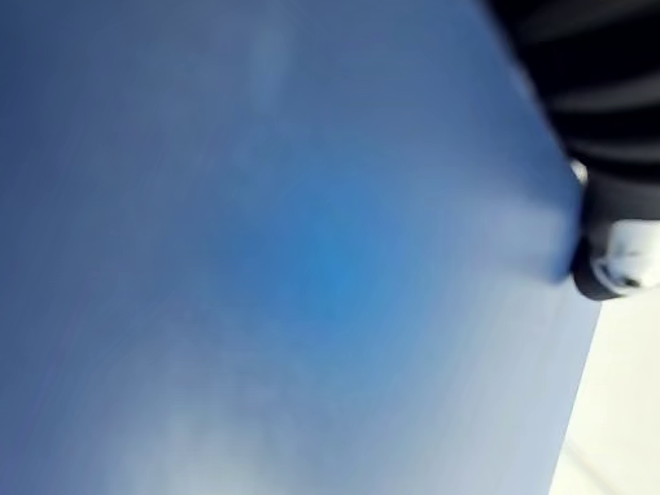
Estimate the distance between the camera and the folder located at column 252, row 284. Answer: approximately 5.9 cm
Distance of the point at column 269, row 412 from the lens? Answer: approximately 6.2 cm
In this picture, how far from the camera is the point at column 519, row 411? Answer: approximately 11.9 cm
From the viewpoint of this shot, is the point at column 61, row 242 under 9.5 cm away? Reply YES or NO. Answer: YES
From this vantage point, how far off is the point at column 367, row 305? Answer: approximately 7.2 cm
